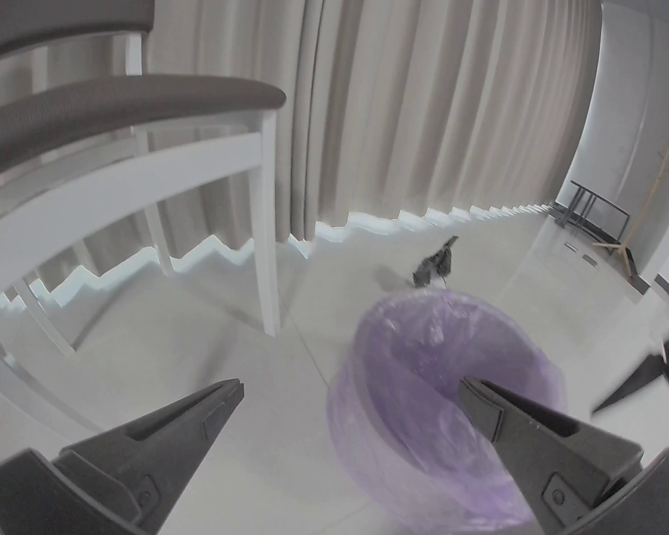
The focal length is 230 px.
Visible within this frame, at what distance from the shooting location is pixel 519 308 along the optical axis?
0.638m

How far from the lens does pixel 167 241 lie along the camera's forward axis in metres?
0.600

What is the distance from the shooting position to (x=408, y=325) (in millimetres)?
306

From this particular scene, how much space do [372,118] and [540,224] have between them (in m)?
1.600

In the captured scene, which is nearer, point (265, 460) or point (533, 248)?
point (265, 460)

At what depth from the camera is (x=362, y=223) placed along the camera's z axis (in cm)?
98.4

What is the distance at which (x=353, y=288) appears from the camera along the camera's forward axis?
2.160 feet

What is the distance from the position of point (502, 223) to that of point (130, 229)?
1.798m

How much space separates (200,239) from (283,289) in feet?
1.107

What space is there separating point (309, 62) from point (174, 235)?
0.594m

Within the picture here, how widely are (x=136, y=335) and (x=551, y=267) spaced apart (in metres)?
1.612

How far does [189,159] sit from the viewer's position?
19.5 centimetres

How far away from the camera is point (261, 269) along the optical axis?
1.325ft

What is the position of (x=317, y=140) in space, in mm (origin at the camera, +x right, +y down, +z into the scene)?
(-48, -352, 596)

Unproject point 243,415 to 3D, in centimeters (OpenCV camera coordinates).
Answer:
(-16.2, 26.1, 35.7)

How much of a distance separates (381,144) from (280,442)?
0.897 m

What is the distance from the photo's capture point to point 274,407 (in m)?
0.376

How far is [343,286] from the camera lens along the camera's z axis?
0.658 metres

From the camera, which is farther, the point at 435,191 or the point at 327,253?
the point at 435,191

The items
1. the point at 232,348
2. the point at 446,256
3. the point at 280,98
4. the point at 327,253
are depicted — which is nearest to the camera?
the point at 280,98

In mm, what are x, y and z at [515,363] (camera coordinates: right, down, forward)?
(227, 121, 233)

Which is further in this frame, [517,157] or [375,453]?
[517,157]

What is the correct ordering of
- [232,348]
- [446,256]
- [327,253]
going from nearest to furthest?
[232,348], [446,256], [327,253]
